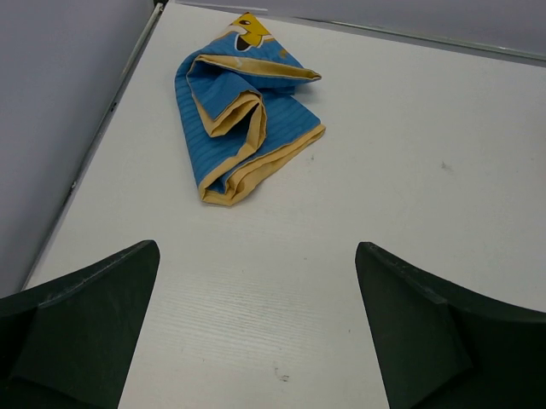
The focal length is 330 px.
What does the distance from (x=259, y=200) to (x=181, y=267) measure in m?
0.123

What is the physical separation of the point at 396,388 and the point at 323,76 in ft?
1.624

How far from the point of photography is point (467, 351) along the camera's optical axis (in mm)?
66

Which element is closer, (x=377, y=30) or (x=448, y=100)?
(x=448, y=100)

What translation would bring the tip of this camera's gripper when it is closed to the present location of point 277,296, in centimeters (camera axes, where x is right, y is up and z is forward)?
(1.4, -7.8, 21.3)

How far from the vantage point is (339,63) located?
0.534 meters

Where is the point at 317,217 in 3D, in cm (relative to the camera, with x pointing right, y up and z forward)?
(5.9, -0.9, 40.7)

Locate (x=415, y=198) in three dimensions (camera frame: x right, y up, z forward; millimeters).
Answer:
(187, 14, 424)

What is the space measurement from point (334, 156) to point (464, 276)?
214 millimetres

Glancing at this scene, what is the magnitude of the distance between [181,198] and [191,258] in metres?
0.079

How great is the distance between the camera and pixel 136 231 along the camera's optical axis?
389 millimetres

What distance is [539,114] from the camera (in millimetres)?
506

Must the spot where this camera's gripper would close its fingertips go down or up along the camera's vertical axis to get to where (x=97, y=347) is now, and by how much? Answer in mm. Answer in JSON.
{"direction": "down", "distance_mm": 24}

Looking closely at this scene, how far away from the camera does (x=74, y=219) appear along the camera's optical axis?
0.392 m

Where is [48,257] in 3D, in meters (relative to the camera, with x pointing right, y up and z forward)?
(-0.248, -0.054, 0.369)

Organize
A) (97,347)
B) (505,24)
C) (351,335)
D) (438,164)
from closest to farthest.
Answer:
1. (97,347)
2. (351,335)
3. (438,164)
4. (505,24)

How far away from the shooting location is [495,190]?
0.438 meters

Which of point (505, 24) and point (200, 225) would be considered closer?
point (200, 225)

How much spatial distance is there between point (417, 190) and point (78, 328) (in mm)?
424

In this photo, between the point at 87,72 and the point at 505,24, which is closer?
the point at 87,72

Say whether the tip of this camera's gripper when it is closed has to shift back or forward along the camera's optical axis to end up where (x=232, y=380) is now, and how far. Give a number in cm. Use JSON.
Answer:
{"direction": "forward", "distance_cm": 17.6}

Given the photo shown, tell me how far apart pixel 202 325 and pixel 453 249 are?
0.997ft

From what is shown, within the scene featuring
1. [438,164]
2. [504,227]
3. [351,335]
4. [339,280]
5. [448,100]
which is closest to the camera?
[351,335]

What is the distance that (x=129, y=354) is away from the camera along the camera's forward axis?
0.393ft

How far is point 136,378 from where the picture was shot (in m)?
0.322

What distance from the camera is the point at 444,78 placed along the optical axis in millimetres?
531

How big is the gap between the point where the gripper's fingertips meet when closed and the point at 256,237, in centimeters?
24.4
